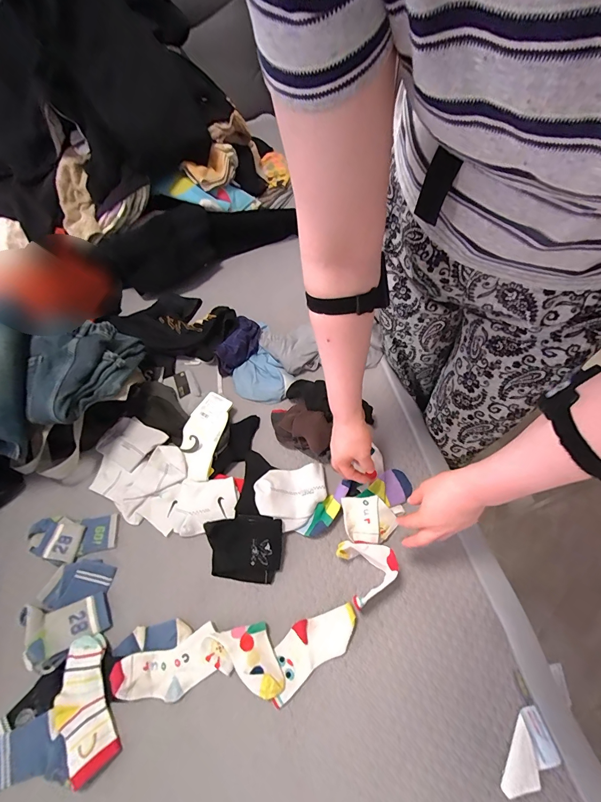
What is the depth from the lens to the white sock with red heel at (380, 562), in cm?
56.0
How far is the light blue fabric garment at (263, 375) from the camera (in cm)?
79.6
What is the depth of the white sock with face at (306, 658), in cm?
52.7
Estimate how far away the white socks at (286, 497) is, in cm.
63.9
